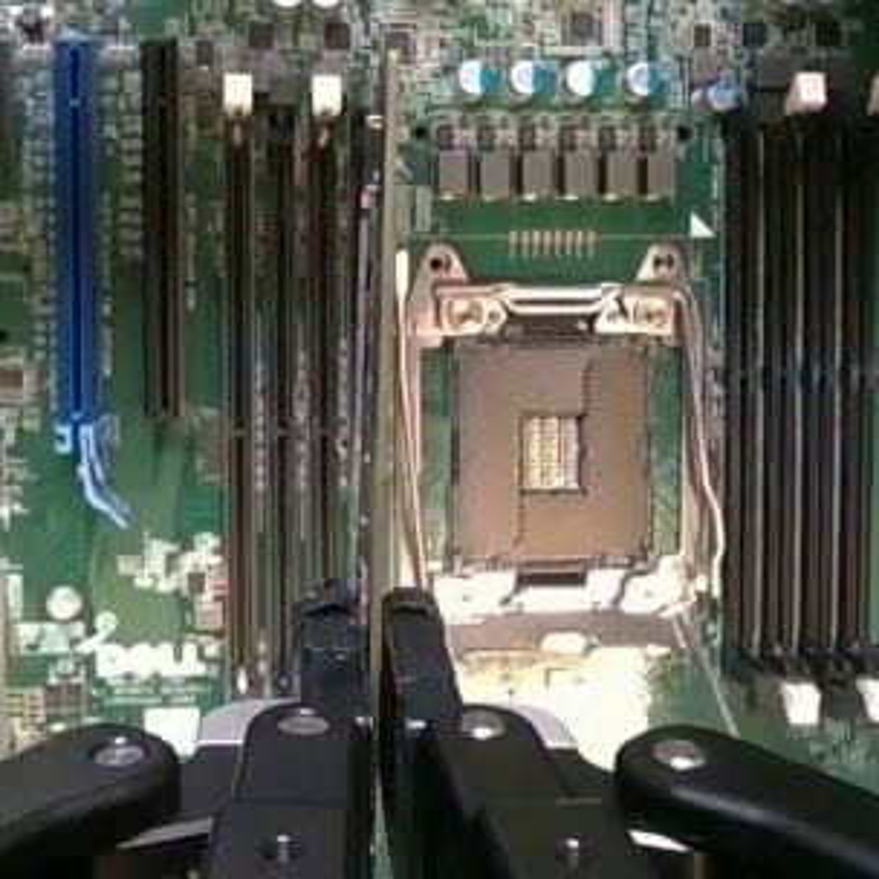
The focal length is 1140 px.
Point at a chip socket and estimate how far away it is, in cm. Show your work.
Pixel: (550, 432)
Edge pixels: (552, 345), (552, 571)
Apparent size = 571 - 345 = 226 px
Real size: about 5.6 cm
Distance = focal length * real size / apparent size = 1140 * 5.6 / 226 = 28.2 cm
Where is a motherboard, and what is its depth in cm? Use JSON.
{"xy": [114, 258], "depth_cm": 27.8}
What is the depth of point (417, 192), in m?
0.281
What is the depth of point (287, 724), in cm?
11.5
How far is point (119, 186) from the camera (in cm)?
27.7
